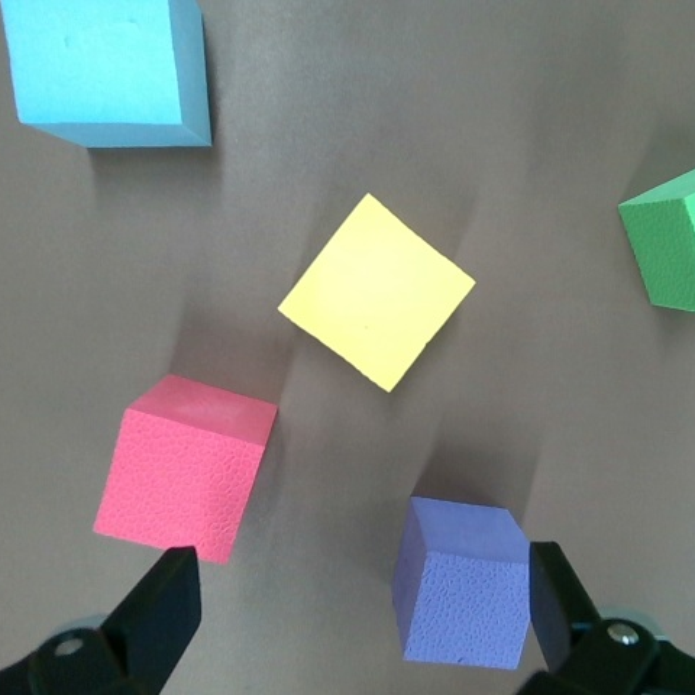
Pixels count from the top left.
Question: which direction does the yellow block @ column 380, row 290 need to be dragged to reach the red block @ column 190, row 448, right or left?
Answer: Left.

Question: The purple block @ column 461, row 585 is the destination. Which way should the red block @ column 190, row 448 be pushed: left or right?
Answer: Right.

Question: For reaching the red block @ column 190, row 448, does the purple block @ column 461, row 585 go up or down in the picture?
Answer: Up.

